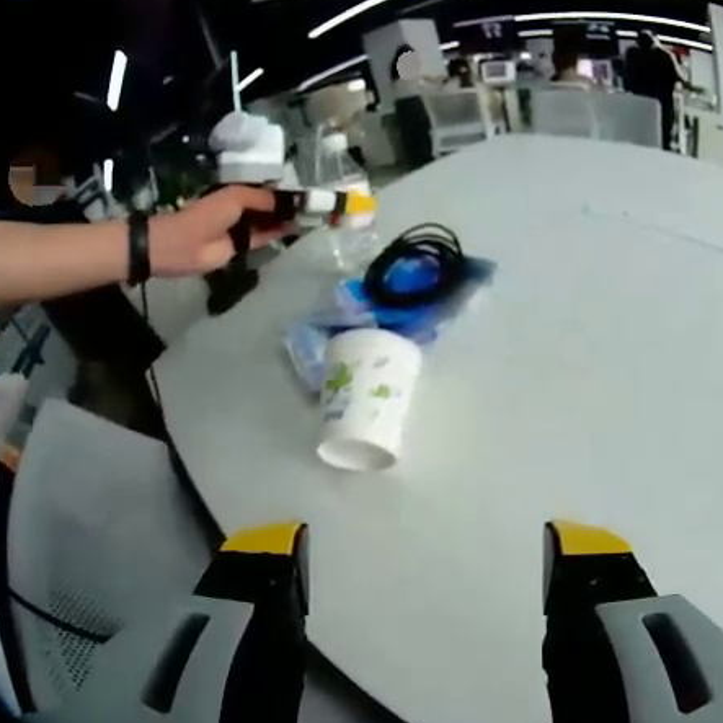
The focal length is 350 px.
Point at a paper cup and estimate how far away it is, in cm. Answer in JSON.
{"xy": [371, 363], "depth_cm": 22.4}
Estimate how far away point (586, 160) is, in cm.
60.4
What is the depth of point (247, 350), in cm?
38.2
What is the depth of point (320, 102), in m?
3.328
